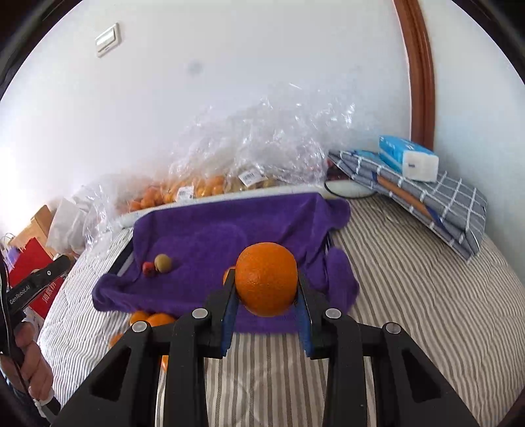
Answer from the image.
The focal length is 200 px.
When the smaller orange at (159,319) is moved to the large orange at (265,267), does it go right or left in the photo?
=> right
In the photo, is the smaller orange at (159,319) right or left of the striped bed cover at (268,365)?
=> left
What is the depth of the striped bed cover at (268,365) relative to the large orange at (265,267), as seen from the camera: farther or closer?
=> farther
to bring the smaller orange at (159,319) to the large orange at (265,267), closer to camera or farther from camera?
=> closer
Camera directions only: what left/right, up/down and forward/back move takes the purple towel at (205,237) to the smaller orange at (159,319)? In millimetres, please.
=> 9 millimeters left, then 75 millimeters down, then 151 millimeters back
